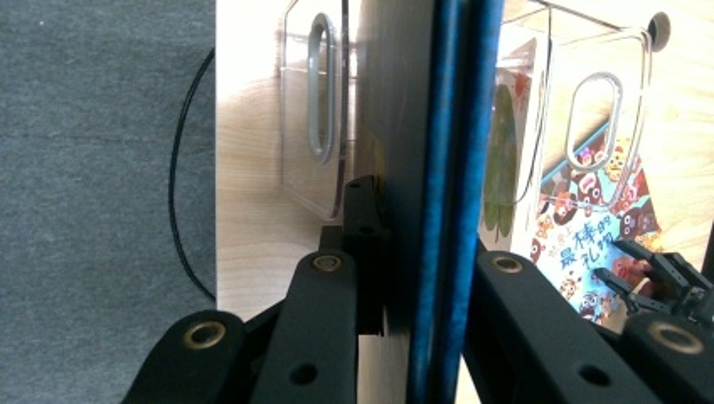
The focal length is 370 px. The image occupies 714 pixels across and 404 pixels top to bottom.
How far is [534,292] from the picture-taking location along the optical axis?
2.62 inches

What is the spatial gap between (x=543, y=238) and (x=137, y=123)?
85.2 centimetres

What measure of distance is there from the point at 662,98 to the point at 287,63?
0.531 metres

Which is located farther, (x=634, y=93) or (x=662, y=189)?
(x=662, y=189)

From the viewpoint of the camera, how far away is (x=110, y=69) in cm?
78.9

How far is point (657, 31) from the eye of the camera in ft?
1.579

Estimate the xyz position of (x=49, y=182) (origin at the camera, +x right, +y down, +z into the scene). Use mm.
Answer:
(-666, -42, 786)

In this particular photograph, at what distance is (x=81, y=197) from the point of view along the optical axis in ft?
2.669

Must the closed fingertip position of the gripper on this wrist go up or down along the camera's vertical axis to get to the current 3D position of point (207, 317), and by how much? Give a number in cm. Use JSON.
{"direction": "down", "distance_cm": 1.8}

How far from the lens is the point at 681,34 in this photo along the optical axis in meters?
0.500

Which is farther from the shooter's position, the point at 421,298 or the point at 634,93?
the point at 634,93

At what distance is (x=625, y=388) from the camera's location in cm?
4.6

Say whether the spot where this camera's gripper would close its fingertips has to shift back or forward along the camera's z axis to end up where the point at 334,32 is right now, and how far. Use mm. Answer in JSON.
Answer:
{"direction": "forward", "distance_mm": 84}

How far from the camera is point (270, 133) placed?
315 mm

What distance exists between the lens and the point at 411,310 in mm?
65

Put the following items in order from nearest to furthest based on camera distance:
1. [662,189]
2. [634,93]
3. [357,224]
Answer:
[357,224] → [634,93] → [662,189]

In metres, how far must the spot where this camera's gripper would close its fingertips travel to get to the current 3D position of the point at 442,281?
0.052

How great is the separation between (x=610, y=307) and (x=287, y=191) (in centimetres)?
49.4

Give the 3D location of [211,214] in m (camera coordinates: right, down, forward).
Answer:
(-0.369, 0.033, 0.927)

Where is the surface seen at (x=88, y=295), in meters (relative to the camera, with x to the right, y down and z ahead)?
(-0.634, 0.222, 0.857)

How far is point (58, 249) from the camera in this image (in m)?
0.816

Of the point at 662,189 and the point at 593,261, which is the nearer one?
the point at 593,261

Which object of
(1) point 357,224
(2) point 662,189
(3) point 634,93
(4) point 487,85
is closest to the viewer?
(4) point 487,85

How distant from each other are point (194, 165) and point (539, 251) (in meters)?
0.778

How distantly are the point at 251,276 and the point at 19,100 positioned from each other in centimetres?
77.1

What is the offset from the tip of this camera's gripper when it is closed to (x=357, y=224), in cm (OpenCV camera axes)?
(-1.0, 0.4, -2.2)

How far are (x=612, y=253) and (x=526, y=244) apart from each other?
30.8 centimetres
